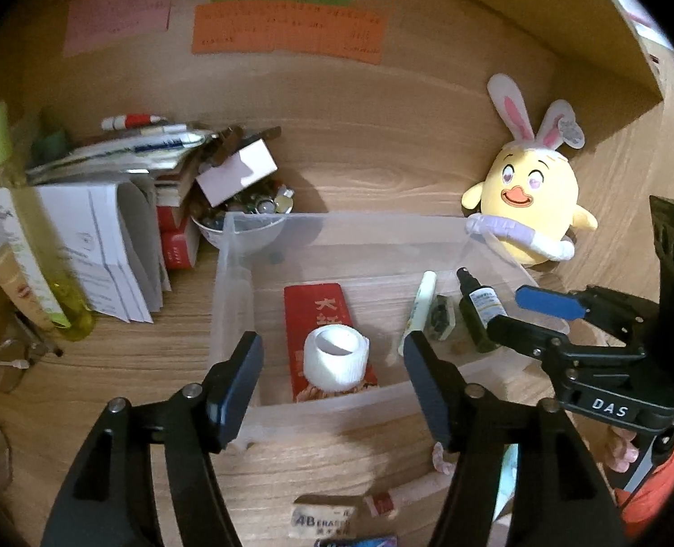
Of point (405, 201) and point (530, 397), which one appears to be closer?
point (530, 397)

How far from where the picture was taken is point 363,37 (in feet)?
0.731

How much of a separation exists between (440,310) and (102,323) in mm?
320

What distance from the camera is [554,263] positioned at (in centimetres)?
36.0

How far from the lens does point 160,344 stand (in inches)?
7.63

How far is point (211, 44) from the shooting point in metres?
0.189

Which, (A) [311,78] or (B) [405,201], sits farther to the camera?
(B) [405,201]

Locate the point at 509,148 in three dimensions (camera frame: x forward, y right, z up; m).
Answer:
(0.310, 0.248, 0.178)

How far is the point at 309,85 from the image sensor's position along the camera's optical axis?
0.253 metres

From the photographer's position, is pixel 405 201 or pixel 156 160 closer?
pixel 156 160

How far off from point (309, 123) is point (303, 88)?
4.4cm

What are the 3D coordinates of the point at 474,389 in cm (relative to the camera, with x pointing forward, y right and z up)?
(7.3, 4.3, -3.6)

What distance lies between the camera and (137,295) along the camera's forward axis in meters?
0.179

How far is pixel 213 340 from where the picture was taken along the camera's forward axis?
0.408 feet

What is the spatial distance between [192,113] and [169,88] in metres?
0.043

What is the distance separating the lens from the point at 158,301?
0.214 m

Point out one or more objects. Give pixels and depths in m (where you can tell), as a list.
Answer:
- dark spray bottle (478, 309): 0.228 m
- yellow-green bottle (33, 242)
- eraser (320, 522)
- white tape roll (335, 358): 0.149 m
- red packet (319, 310): 0.237 m
- yellow bunny-eared plush (529, 209): 0.285 m

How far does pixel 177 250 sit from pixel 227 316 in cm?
13.0
